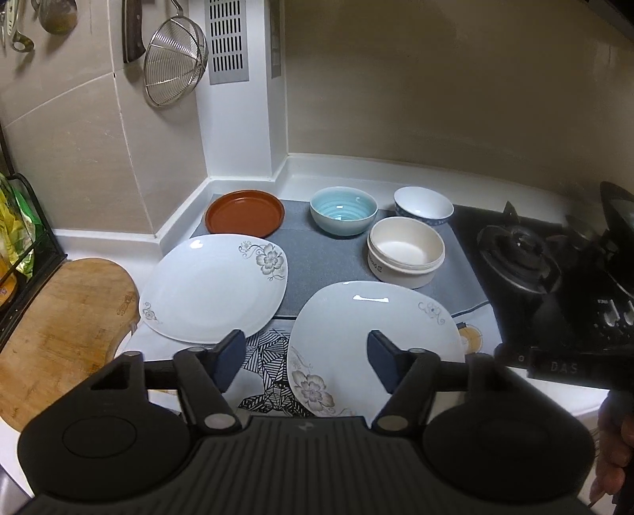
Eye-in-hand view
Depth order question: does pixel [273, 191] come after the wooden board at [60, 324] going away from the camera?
yes
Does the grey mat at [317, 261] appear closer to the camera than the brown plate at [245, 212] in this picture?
yes
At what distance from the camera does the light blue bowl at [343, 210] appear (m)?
Around 0.555 metres.
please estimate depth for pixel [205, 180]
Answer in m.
Its depth is about 0.590 metres.
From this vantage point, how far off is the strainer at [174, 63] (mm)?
322 millimetres from the camera.
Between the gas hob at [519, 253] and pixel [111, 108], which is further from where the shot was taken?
The gas hob at [519, 253], it's more distant.
